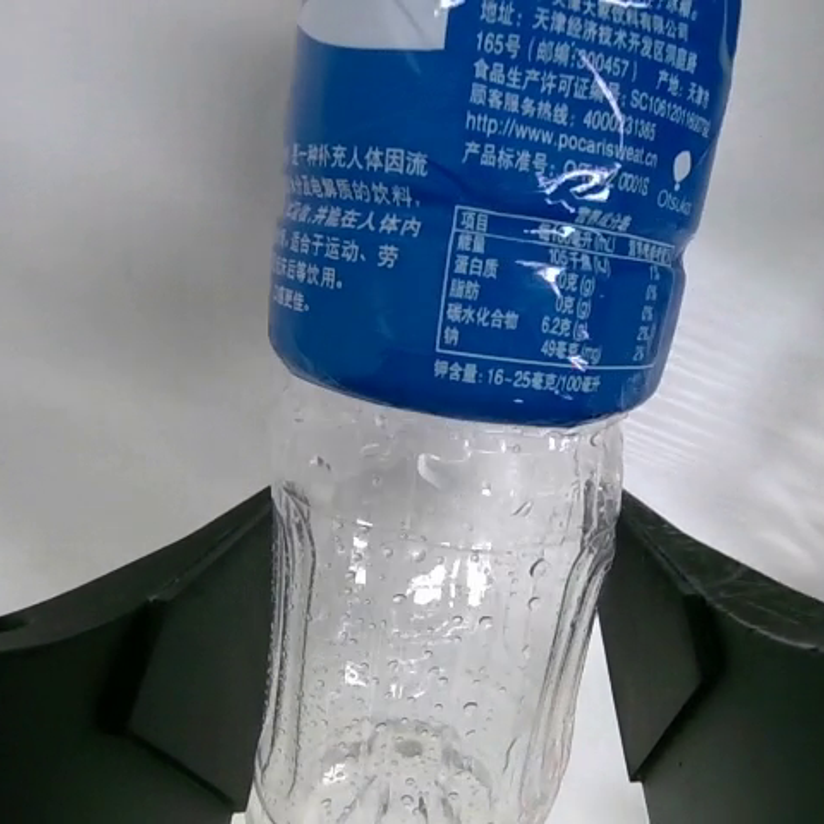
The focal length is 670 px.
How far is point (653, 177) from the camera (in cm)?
8.3
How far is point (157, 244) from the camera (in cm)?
18.1
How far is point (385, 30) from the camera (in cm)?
7.7
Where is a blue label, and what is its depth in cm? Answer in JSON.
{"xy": [498, 158], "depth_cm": 7.6}
